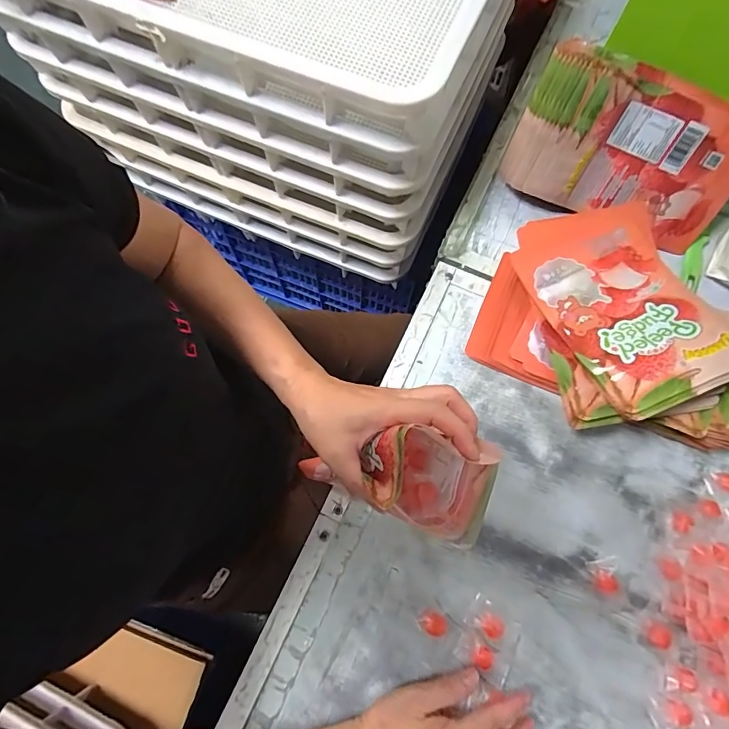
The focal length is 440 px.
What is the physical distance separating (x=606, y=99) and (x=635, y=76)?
1.66 inches

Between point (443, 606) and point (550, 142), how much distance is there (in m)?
0.556

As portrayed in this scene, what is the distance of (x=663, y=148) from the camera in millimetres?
538

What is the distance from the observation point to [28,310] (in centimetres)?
36.3

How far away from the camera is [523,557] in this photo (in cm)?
48.0

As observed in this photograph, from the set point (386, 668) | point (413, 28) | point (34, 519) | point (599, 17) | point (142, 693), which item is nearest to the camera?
point (34, 519)

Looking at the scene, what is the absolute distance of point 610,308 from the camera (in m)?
0.511

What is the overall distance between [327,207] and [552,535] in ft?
1.752

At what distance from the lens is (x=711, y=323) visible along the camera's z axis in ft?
1.545

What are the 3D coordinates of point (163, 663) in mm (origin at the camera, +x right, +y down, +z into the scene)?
(-283, 422, 618)

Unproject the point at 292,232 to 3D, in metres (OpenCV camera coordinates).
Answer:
(-0.124, -0.229, 0.761)

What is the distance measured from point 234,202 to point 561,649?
769mm

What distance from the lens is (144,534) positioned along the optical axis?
414 millimetres

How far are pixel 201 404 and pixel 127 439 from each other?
0.244 feet

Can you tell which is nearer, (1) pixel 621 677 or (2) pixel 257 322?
(2) pixel 257 322

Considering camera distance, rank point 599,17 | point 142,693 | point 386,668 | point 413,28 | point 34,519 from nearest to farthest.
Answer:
point 34,519 < point 386,668 < point 413,28 < point 142,693 < point 599,17

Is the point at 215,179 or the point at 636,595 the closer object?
the point at 636,595

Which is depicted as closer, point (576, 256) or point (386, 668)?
point (386, 668)

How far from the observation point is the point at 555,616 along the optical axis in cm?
46.4

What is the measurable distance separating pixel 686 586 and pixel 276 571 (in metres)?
0.465

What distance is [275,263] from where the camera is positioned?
1.042 metres

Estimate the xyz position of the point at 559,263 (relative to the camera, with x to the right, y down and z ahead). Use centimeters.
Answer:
(24.0, -12.4, 53.9)

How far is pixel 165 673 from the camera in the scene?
0.618m
